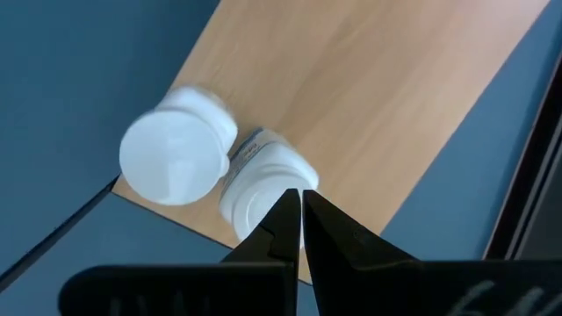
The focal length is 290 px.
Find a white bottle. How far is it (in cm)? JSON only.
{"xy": [178, 140], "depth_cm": 10.0}
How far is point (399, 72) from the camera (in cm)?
20.1
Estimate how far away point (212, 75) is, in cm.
17.9
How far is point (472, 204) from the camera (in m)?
0.30
